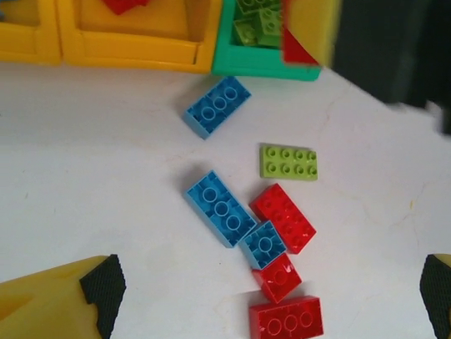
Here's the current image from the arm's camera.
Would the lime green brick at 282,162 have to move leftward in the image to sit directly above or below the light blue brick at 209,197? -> yes
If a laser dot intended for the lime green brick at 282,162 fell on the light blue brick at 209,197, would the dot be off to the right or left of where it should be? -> left
